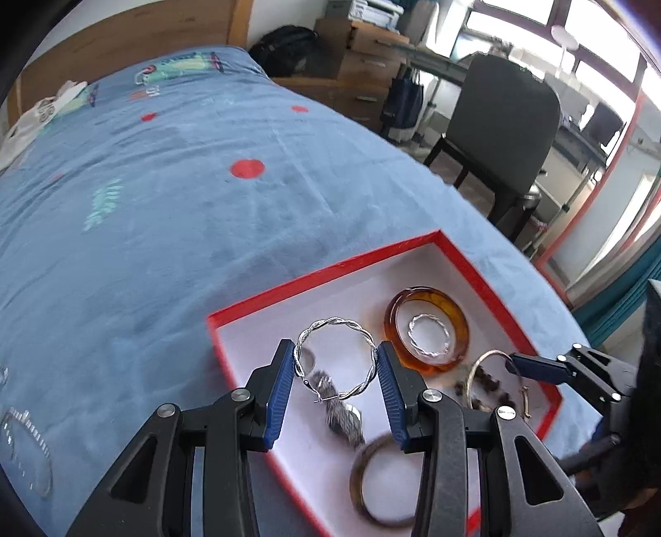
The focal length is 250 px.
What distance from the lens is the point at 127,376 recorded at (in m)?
0.12

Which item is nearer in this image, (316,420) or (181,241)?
(316,420)

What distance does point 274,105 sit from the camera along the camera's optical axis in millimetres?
471

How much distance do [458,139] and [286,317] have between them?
3.231 ft

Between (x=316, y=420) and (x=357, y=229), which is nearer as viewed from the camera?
(x=316, y=420)

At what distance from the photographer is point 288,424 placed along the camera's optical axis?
0.467ft

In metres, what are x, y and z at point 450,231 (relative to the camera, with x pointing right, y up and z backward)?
(0.141, 0.061, -0.286)

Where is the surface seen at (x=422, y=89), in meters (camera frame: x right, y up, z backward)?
(0.544, 1.204, -1.188)

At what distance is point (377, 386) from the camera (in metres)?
0.17

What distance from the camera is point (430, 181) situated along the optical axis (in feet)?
1.21

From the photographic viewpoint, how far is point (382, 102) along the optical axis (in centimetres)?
139.8

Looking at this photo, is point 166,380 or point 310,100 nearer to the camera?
point 166,380

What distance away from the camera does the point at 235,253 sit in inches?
8.07

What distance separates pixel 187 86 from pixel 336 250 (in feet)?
2.69

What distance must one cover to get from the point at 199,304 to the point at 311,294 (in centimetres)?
8.6

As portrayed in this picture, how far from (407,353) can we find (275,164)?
0.28 m

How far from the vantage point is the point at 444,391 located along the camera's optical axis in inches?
6.69
